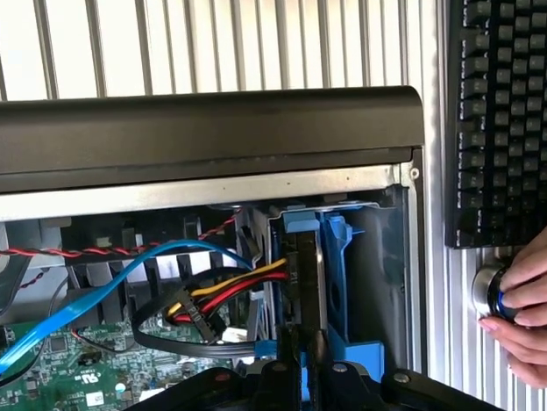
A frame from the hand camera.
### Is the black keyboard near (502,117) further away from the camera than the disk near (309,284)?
Yes

